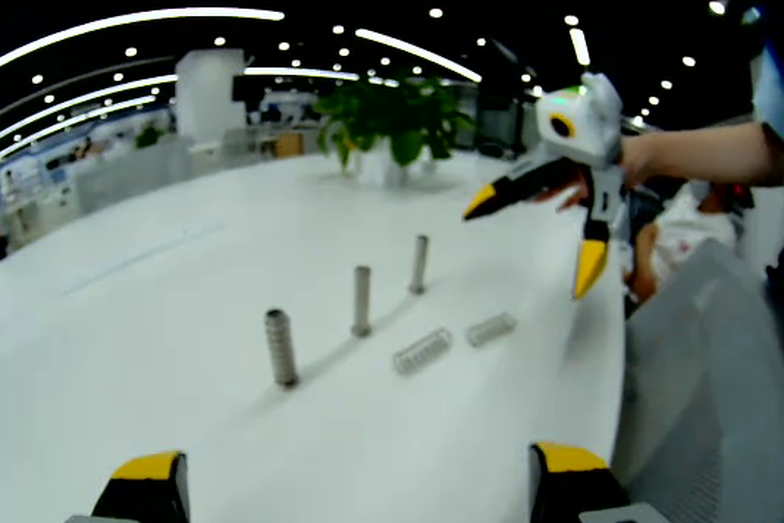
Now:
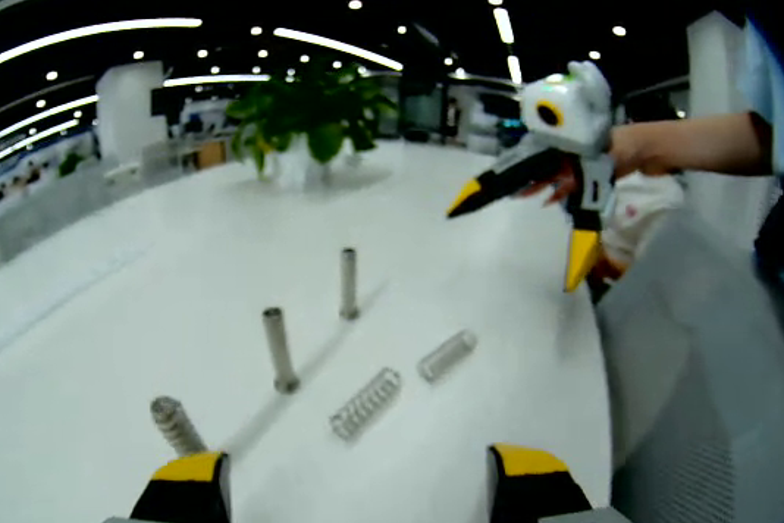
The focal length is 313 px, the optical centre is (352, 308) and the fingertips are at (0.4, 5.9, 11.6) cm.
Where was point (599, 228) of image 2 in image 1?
[607, 239]
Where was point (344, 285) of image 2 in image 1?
[415, 265]
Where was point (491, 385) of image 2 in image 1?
[524, 361]
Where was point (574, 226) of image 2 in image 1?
[584, 236]
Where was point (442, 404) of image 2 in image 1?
[482, 363]
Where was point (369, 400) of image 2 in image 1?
[425, 349]
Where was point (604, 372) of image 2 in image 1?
[621, 372]
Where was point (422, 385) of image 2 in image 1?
[468, 348]
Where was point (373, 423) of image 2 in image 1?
[426, 368]
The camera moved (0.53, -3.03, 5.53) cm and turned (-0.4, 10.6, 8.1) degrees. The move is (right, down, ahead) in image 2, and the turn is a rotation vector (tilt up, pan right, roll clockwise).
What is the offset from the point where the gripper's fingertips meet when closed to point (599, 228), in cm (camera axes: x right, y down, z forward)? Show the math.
Match in image 1: (607, 239)
Lens distortion: too large to triangulate
Depth ≈ 17.7 cm
Right of the camera ≈ 18.8 cm
Down from the camera ≈ -6.1 cm
Offset = (right, down, depth) − fingertips = (18.8, -6.1, 17.7) − (0.4, 5.9, 11.6) = (18.4, -12.0, 6.1) cm
Between the fingers? no
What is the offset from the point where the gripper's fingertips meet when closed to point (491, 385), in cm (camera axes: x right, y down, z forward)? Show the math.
Match in image 1: (524, 361)
Lens distortion: too large to triangulate
Depth ≈ 19.2 cm
Right of the camera ≈ 9.3 cm
Down from the camera ≈ 5.2 cm
Offset = (right, down, depth) − fingertips = (9.3, 5.2, 19.2) − (0.4, 5.9, 11.6) = (8.9, -0.7, 7.6) cm
Between the fingers? no
